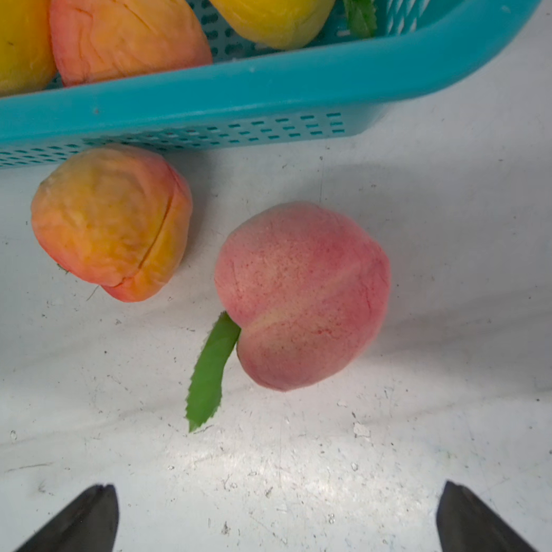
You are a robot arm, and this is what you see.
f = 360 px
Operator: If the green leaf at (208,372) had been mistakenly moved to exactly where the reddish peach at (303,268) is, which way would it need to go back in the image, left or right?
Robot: Left
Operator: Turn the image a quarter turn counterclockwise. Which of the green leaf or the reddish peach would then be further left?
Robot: The reddish peach
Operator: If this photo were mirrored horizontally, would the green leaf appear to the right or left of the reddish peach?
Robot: Right
